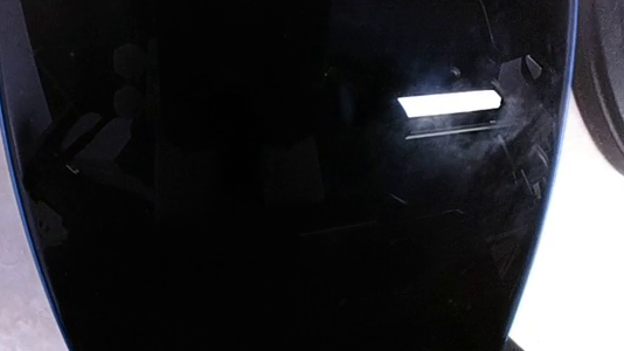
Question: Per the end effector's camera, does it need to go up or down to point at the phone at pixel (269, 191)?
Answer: up

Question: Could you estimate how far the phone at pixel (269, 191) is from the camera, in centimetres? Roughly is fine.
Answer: 5 cm

